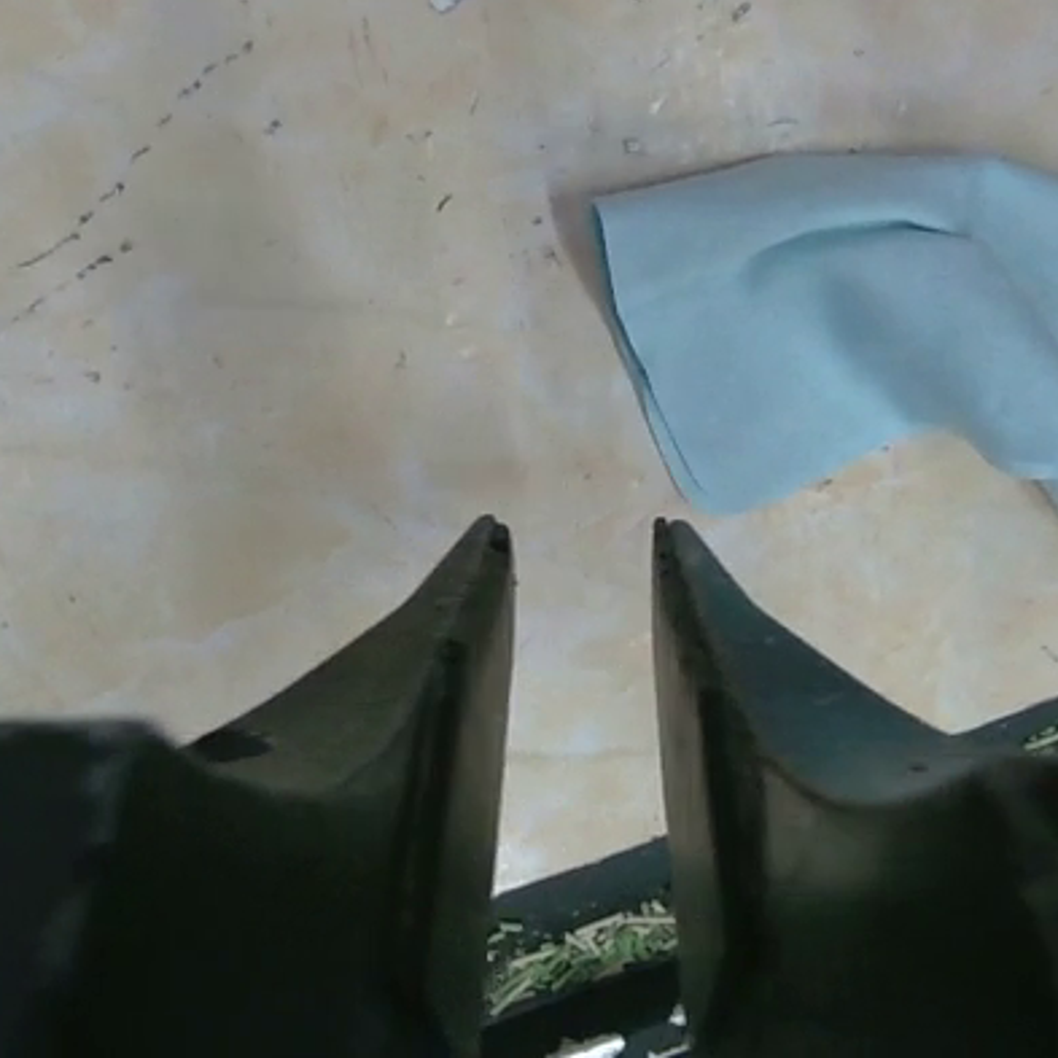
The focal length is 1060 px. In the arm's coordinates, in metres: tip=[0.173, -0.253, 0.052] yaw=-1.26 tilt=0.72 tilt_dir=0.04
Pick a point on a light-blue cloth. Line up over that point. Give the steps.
Light-blue cloth: pixel (916, 316)
Spot straight below the gripper: (535, 484)
Gap right in the image ≈ 0.068 m
Gap up in the image ≈ 0.029 m
Image right, in the arm's axes = (cos(yaw), sin(yaw)) = (cos(-1.26), sin(-1.26)) = (0.306, -0.952)
Image up, in the arm's axes = (-sin(yaw), cos(yaw)) = (0.952, 0.306)
Move = gap right · image right + gap up · image up = 0.068 · (0.306, -0.952) + 0.029 · (0.952, 0.306) = (0.048, -0.056) m
Target = tip + move = (0.173, -0.253) + (0.048, -0.056) = (0.221, -0.309) m
Distance to move = √(0.048² + (-0.056)²) = 0.074 m
Lined up to begin with (within 0.02 m)? 0.074 ≥ 0.02, so no
